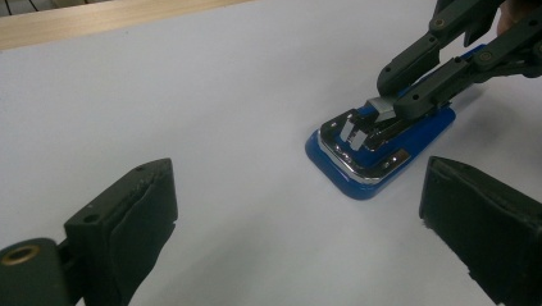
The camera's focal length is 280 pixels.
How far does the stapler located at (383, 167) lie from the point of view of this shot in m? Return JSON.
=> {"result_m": 0.175}
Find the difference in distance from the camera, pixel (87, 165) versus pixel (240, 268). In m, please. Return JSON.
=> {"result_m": 0.024}
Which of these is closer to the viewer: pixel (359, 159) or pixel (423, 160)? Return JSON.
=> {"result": "pixel (359, 159)"}
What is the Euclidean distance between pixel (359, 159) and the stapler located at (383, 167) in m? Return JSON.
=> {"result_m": 0.016}
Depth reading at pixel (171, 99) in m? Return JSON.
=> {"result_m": 0.209}
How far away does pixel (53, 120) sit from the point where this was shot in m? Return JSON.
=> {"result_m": 0.181}
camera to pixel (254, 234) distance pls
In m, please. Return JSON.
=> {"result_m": 0.153}
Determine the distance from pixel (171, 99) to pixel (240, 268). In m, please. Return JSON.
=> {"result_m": 0.134}
